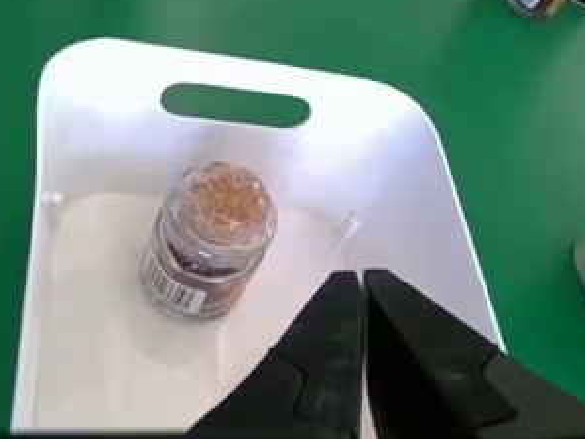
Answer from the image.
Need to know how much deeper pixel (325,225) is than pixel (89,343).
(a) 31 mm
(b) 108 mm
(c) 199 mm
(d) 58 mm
d
